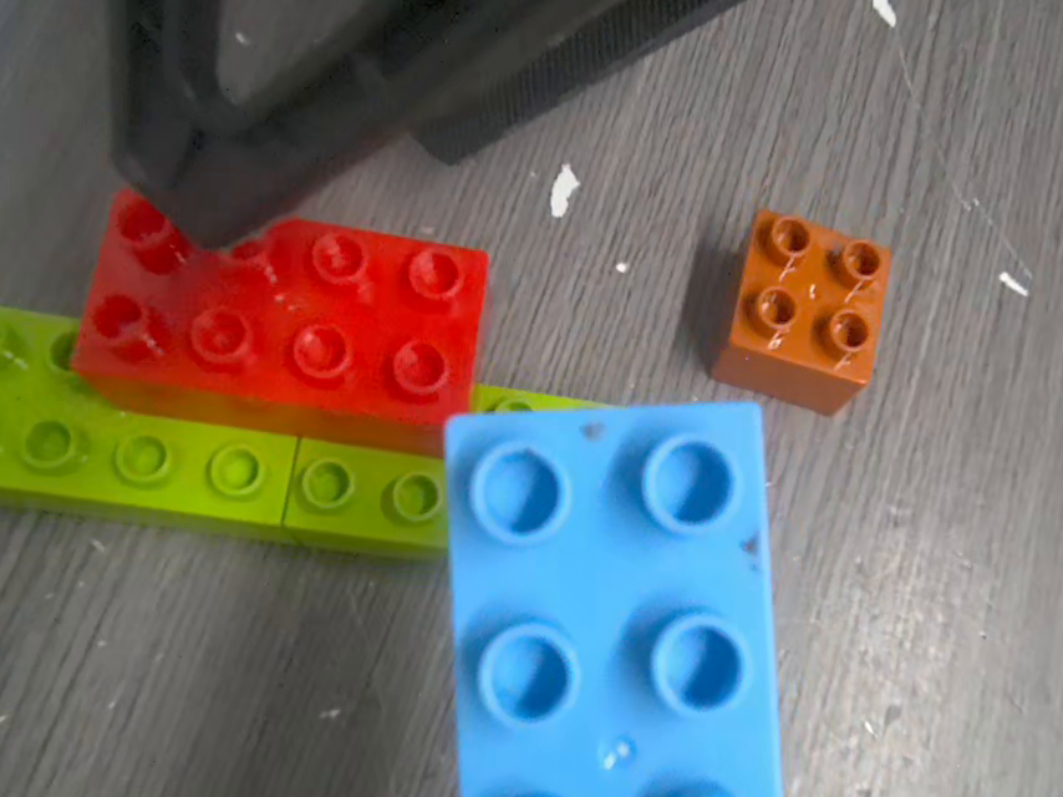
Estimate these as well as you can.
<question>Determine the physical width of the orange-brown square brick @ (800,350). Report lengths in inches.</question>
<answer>1.2 in</answer>
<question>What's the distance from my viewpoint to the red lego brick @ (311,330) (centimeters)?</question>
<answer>14.0 cm</answer>
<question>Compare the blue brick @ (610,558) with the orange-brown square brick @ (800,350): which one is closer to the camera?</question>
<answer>the blue brick</answer>
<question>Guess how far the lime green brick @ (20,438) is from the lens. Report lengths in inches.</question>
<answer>5.7 in</answer>
